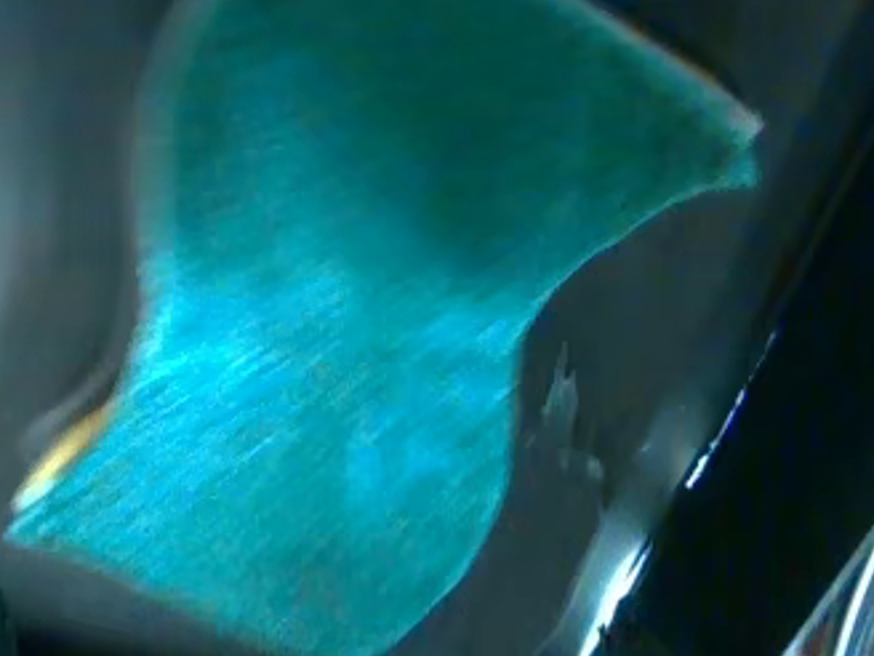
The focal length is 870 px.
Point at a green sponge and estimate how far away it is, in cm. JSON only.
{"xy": [422, 129], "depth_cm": 11.4}
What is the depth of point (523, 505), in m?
0.173
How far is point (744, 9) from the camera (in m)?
0.129
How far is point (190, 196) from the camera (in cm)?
12.3
